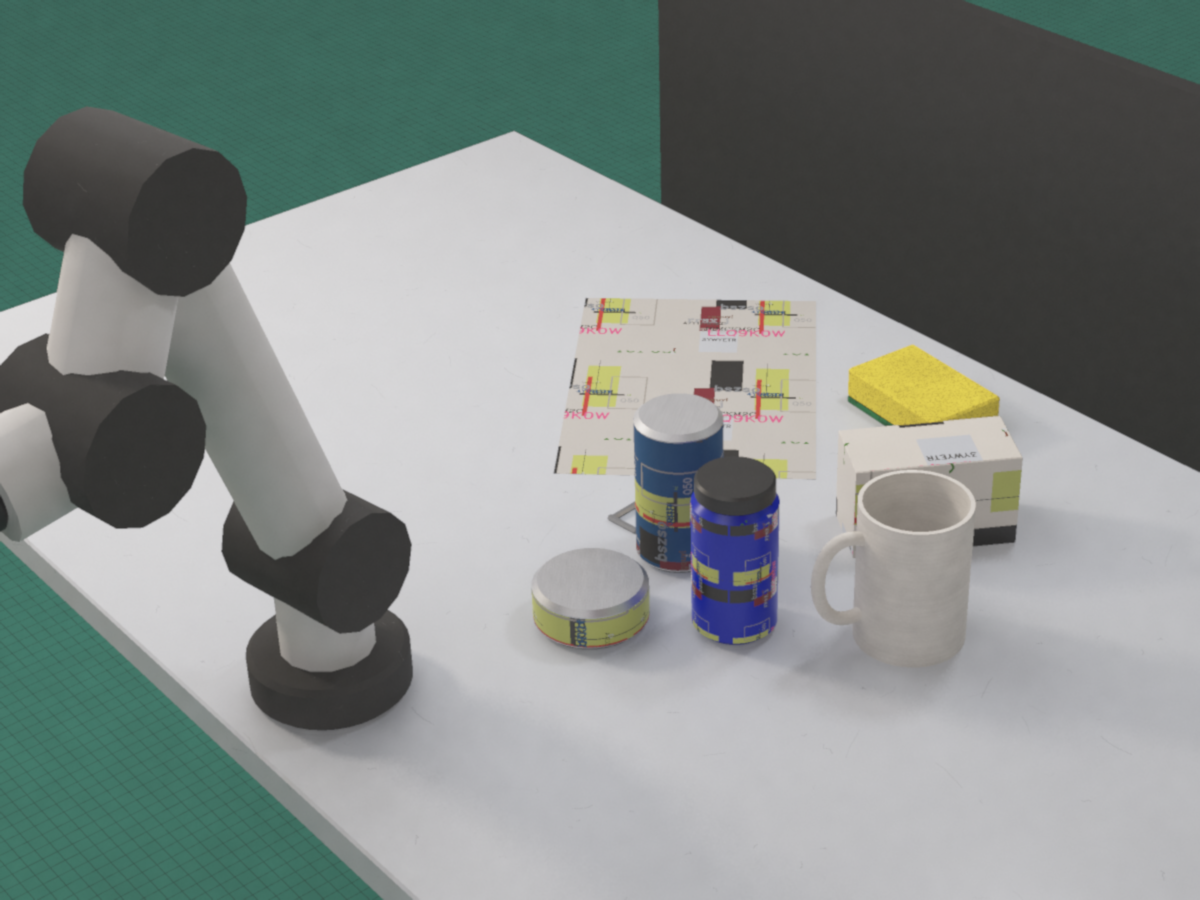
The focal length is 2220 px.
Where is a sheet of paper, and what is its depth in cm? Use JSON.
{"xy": [697, 358], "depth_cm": 193.2}
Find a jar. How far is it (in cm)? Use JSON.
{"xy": [734, 550], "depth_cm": 153.3}
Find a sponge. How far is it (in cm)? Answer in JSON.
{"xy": [916, 390], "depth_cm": 181.2}
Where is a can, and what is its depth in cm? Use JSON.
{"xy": [670, 473], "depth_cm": 161.0}
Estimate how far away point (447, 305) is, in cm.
202.7
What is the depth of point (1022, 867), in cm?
138.4
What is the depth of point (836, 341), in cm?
195.1
